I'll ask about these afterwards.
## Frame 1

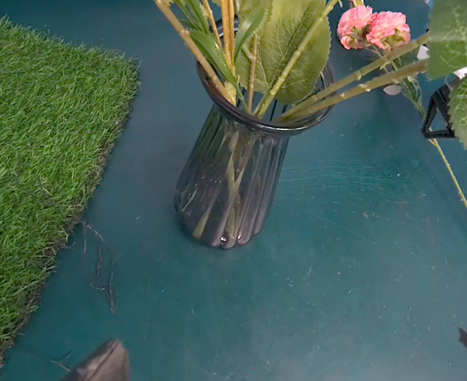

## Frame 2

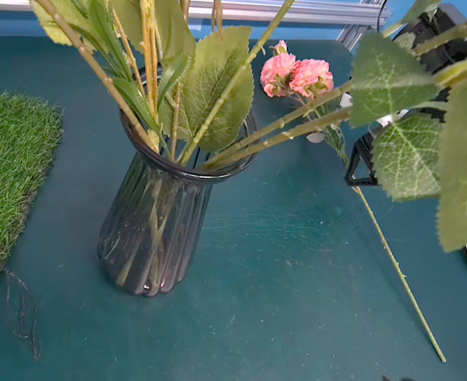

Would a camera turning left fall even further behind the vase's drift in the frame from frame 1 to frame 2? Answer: no
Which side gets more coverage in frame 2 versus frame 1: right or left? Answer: right
